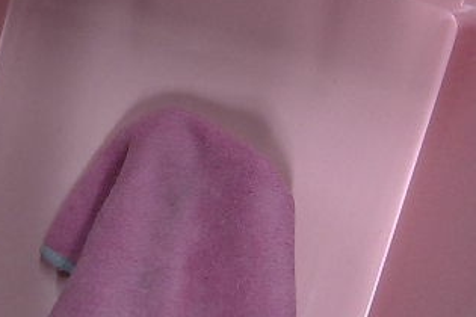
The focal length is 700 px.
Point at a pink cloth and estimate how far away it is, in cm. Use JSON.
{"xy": [171, 236], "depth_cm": 33.5}
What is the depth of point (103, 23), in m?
0.355
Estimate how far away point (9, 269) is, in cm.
36.8
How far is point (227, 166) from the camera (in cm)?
34.3
